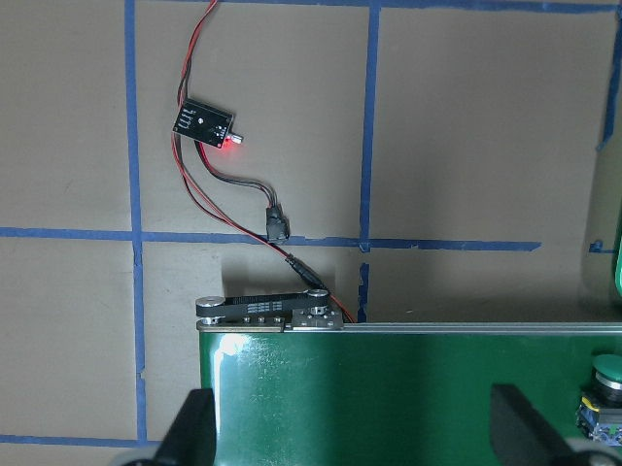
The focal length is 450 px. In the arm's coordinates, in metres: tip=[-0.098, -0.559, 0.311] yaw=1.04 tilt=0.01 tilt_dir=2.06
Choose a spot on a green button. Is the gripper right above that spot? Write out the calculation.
Green button: at (607, 364)
Spot straight below the gripper: (325, 257)
Offset right in the image ≈ 0.260 m
Offset up in the image ≈ -0.095 m
Image right, in the arm's axes = (cos(yaw), sin(yaw)) = (cos(1.04), sin(1.04)) = (0.506, 0.862)
Image up, in the arm's axes = (-sin(yaw), cos(yaw)) = (-0.862, 0.506)
Move = offset right · image right + offset up · image up = 0.260 · (0.506, 0.862) + (-0.095) · (-0.862, 0.506) = (0.213, 0.176) m
New position = tip + move = (-0.098, -0.559) + (0.213, 0.176) = (0.115, -0.383) m
Length of the move = √(0.213² + 0.176²) = 0.276 m
Lined up (within 0.02 m)? 0.276 ≥ 0.02, so no
